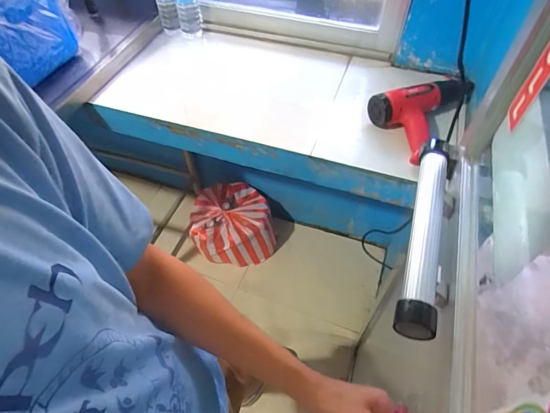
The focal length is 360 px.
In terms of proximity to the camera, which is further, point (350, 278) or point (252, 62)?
point (350, 278)

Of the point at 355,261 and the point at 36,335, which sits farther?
the point at 355,261

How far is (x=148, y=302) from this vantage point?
38.9 cm

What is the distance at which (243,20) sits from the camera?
1.016 meters

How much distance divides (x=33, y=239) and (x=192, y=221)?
123.0 cm

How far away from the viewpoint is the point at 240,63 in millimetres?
1109

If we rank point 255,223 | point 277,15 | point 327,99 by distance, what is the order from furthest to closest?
point 255,223 → point 327,99 → point 277,15

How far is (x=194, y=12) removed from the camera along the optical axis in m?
1.025

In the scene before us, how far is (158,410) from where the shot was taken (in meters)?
0.321

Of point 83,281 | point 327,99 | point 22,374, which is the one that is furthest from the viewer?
point 327,99

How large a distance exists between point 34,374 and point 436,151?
20.80 inches

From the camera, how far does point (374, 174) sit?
76.0 centimetres

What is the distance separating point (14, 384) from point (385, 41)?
41.31 inches

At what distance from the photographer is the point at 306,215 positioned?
1.633 meters

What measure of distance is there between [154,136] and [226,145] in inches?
7.84

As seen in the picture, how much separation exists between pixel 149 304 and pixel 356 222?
129.3 centimetres

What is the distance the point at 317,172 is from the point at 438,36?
471mm

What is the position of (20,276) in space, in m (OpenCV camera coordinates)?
(-0.142, 0.039, 0.200)

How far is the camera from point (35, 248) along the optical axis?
212 millimetres

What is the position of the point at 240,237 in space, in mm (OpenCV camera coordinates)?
(-136, 124, 1422)

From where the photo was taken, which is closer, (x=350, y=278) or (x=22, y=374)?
(x=22, y=374)

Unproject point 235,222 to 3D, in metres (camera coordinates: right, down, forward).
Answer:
(-0.157, 0.063, 1.424)

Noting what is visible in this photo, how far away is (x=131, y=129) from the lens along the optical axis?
35.14 inches
